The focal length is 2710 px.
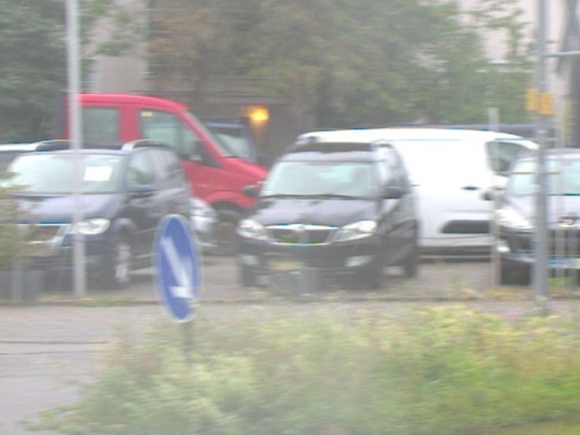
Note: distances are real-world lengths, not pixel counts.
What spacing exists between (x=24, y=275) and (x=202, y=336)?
42.6 ft

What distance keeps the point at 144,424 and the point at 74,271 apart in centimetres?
1482

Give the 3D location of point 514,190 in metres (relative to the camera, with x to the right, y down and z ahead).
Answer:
(2.44, -0.30, 29.56)

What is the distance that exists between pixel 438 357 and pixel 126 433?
1.94 metres

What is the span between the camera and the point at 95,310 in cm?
2651

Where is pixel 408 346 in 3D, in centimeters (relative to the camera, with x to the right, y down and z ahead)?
(67, 72, 1532)

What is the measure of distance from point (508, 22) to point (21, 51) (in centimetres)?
984

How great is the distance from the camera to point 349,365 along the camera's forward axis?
1483 cm

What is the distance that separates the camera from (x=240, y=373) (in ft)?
46.7

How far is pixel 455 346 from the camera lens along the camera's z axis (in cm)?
1557

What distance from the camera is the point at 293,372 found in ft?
47.9

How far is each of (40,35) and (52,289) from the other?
47.0ft

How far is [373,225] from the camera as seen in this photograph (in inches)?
1166

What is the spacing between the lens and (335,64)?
151 ft

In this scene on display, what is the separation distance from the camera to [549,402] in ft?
49.3

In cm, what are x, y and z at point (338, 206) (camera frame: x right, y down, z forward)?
(53, -11, 2981)

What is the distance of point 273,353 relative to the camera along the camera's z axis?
14.7m
